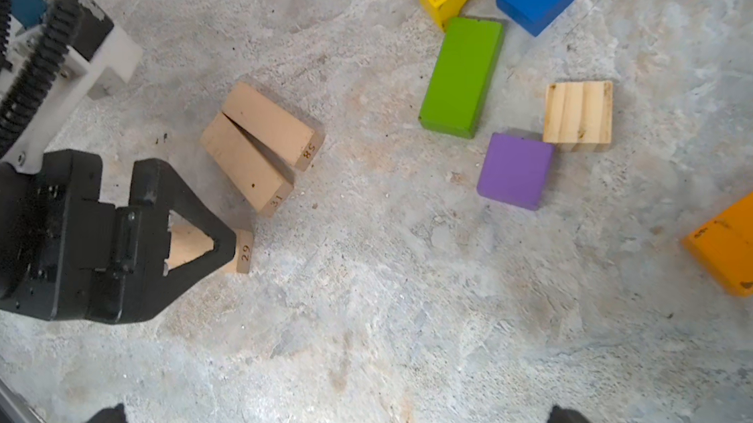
Operator: Which of the purple cube at (515,168) or the green bar at (471,48) has the larger y coordinate if y increases upward in the image?
A. the purple cube B. the green bar
Robot: B
Operator: With pixel x increasing to the right, is the image centre's x minus the purple cube at (515,168)'s x-coordinate positive or negative?
A. positive B. negative
Robot: B
